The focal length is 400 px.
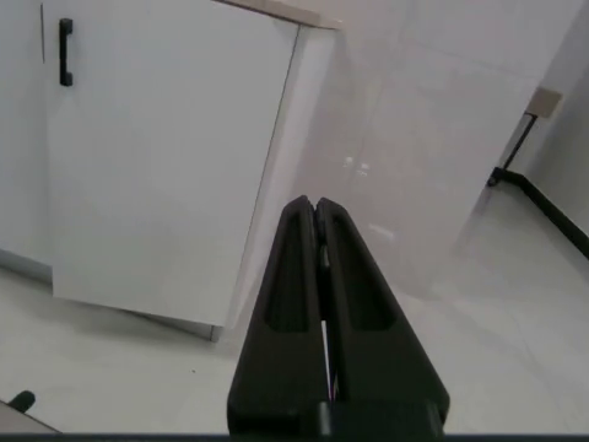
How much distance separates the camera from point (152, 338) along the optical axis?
0.971 meters

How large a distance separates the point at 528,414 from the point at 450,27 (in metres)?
1.105

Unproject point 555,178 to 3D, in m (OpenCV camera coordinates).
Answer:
(1.697, -0.275, 2.620)

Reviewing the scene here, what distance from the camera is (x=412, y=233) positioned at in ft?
4.701

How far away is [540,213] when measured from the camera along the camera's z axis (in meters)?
2.422

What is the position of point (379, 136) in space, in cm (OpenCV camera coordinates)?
(27.6, -27.1, 130.4)

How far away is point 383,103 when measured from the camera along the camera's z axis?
4.128 feet

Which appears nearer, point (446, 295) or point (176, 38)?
point (176, 38)

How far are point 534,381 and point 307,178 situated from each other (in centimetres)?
94.8

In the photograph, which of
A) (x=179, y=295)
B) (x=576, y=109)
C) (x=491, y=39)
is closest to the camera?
(x=179, y=295)

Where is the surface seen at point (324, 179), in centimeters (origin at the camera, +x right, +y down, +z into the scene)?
(10.5, -14.2, 140.8)

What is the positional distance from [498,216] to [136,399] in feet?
6.783

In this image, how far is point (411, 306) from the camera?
1.377m

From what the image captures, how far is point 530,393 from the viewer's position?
1.177m

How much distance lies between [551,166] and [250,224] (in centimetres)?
265.2

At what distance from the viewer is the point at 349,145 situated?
4.379 feet

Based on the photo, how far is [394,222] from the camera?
1.426 metres

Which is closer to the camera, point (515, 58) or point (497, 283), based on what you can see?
point (515, 58)

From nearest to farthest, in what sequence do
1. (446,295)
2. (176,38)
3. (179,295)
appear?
(176,38) → (179,295) → (446,295)

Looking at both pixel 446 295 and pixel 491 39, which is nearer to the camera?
pixel 491 39

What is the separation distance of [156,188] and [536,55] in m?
1.099

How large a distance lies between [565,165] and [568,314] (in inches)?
53.93

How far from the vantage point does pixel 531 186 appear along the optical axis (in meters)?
2.831
